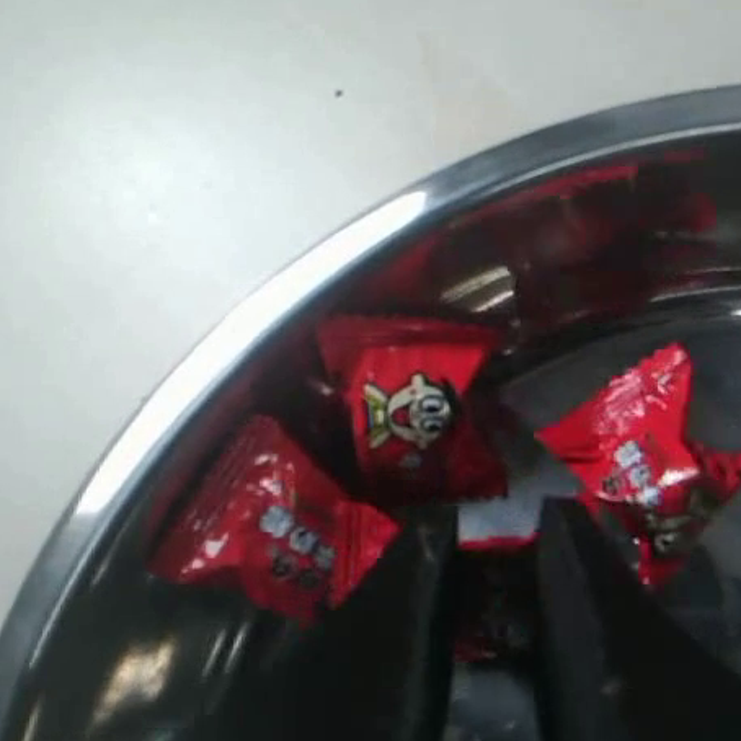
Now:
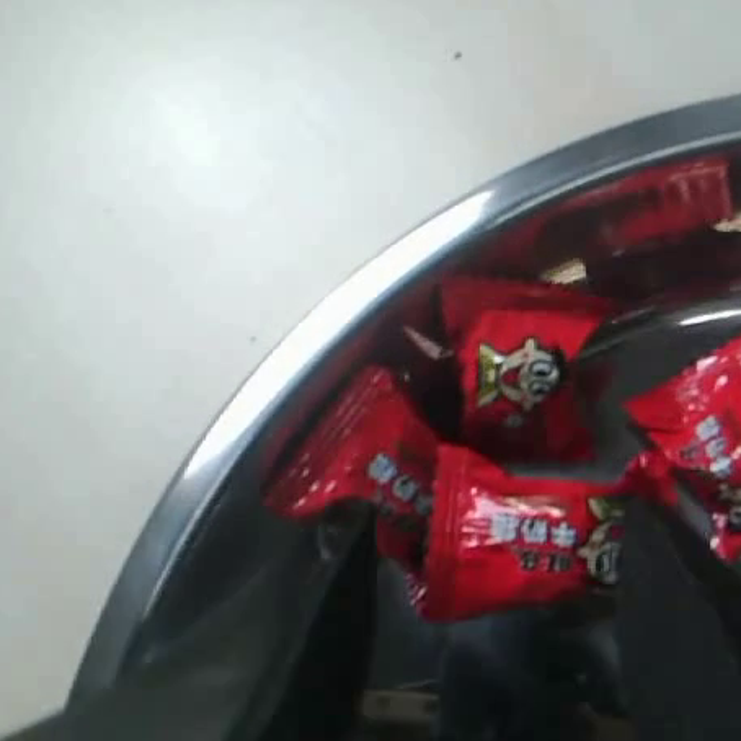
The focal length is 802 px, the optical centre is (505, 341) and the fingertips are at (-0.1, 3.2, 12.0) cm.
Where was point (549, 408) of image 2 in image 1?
[448, 445]
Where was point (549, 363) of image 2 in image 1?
[439, 398]
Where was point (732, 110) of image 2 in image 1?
[607, 123]
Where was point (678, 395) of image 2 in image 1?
[594, 420]
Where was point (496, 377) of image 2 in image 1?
[386, 417]
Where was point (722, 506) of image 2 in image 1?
[647, 535]
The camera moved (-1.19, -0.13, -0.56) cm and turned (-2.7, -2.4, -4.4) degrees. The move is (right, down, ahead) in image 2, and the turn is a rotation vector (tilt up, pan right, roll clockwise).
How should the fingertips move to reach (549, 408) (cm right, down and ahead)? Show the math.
In image 1: (448, 445)
Lens distortion: small
With the camera's turn undone = (448, 445) rotated by (2.7, 2.4, 4.4) degrees = (476, 403)
Shift in x = 476 - 549 = -73 px
Pixels from centre = 476 - 505 = -29 px
Depth = (focal length * move right - pixels from centre * move ahead) / shift = (802 * (-1.19) - (-29) * (-0.56)) / (-73) = (-954.38 - 16.24) / (-73) = -970.62 / (-73) = 13.3 cm
Right of the camera = (x - centre x) * depth / focal length = (549 - 505) * 13.3 / 802 = 0.7 cm
Down from the camera = (y - centre y) * depth / focal length = (408 - 341) * 13.3 / 802 = 1.1 cm
From the fingertips = (right, down, depth) - fingertips = (0.7, 1.1, 13.3) - (-0.1, 3.2, 12.0) = (0.8, -2.1, 1.3) cm
Would closing now pinch that exact spot? no
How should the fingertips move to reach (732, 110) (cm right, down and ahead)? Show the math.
In image 1: (607, 123)
Lens distortion: small
With the camera's turn undone = (607, 123) rotated by (2.7, 2.4, 4.4) degrees = (661, 90)
Shift in x = 661 - 732 = -71 px
Pixels from centre = 661 - 505 = 156 px
Depth = (focal length * move right - pixels from centre * move ahead) / shift = (802 * (-1.19) - 156 * (-0.56)) / (-71) = (-954.38 - (-87.36)) / (-71) = -867.02 / (-71) = 12.2 cm
Right of the camera = (x - centre x) * depth / focal length = (732 - 505) * 12.2 / 802 = 3.5 cm
Down from the camera = (y - centre y) * depth / focal length = (110 - 341) * 12.2 / 802 = -3.5 cm
From the fingertips = (right, down, depth) - fingertips = (3.5, -3.5, 12.2) - (-0.1, 3.2, 12.0) = (3.6, -6.7, 0.2) cm
Would closing now pinch that exact spot? no
